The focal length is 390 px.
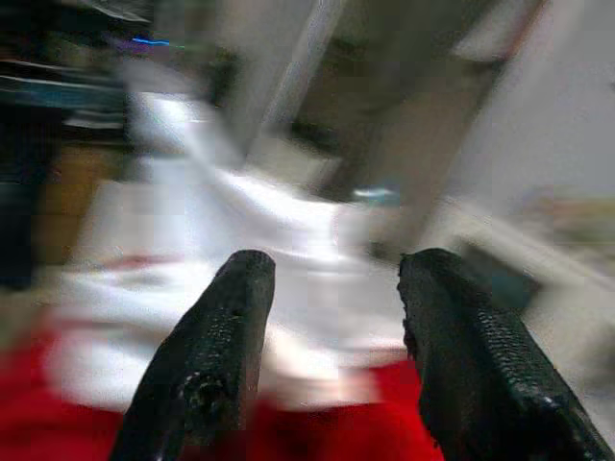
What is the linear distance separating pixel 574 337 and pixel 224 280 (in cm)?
101.7

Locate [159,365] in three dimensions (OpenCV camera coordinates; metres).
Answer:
(-0.023, 0.022, 0.060)

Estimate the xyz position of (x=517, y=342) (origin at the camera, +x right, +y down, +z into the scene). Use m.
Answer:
(0.033, 0.018, 0.061)

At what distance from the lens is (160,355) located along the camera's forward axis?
62 mm

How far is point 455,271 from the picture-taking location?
81 mm

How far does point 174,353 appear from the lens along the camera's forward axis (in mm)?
61

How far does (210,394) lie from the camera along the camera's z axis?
0.06 metres

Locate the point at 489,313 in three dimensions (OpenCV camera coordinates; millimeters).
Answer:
(31, 15, 66)

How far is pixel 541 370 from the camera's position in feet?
0.19

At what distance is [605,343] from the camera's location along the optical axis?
845 millimetres

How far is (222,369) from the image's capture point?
2.35 inches

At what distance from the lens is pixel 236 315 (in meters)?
0.07

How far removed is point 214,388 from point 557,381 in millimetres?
51

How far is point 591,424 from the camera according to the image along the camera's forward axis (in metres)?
0.06
